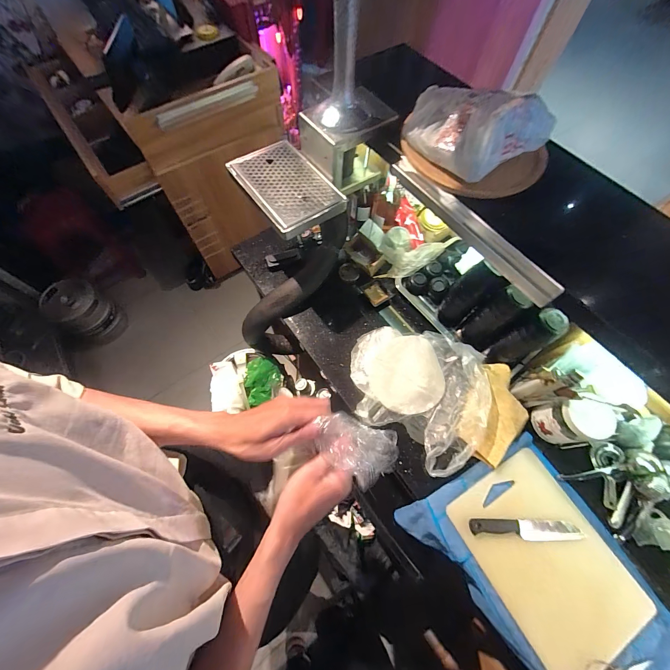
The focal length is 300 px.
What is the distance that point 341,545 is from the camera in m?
0.906

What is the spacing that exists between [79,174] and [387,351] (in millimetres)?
1807

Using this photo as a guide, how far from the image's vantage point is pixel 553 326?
1.885 feet

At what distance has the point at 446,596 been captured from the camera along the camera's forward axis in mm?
1097

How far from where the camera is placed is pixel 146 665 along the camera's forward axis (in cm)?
18.0

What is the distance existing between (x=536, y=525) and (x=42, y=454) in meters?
0.810

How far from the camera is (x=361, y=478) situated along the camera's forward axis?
0.327 metres

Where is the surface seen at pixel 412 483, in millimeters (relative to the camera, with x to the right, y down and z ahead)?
(176, 339, 678)

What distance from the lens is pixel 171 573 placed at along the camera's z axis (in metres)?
0.239

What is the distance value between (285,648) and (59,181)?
2321 mm

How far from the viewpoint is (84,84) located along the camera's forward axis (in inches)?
50.83

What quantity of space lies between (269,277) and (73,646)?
2.564 ft

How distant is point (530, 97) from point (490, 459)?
2.223ft

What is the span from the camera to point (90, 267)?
168.3cm

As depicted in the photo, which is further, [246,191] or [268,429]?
[246,191]

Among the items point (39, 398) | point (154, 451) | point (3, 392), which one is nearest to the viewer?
point (3, 392)

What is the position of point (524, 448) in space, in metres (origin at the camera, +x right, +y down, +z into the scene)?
(0.432, 0.258, 0.679)

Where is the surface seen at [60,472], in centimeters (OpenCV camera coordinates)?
(-20.7, 10.4, 22.4)

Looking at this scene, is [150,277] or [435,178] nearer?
[435,178]

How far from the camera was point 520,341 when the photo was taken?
668mm

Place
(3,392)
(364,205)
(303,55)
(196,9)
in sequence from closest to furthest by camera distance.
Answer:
(3,392), (364,205), (196,9), (303,55)

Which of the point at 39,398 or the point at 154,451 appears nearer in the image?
the point at 39,398

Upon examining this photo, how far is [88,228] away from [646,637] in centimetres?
249.4
